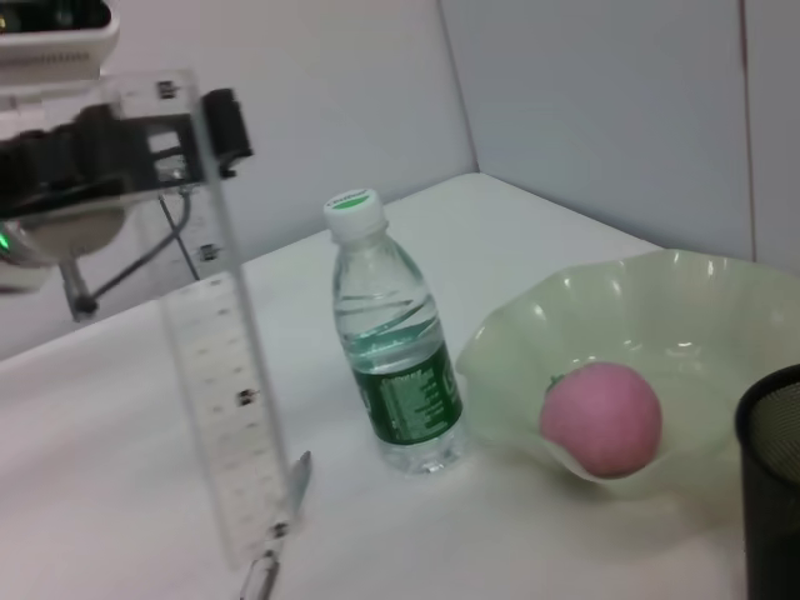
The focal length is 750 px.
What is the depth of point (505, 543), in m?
0.41
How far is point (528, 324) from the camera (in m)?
0.51
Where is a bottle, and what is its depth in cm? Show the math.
Pixel: (394, 363)
Edge pixels: (344, 192), (437, 470)
Size in the image = √((437 − 344)² + (470 − 192)²) = 293 px
Real size ≈ 18.0 cm
Depth = focal length × real size / size in the image = 750 × 18.0 / 293 = 46.1 cm
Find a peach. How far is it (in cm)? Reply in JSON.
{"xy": [600, 419], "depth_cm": 40.0}
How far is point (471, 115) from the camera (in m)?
0.87
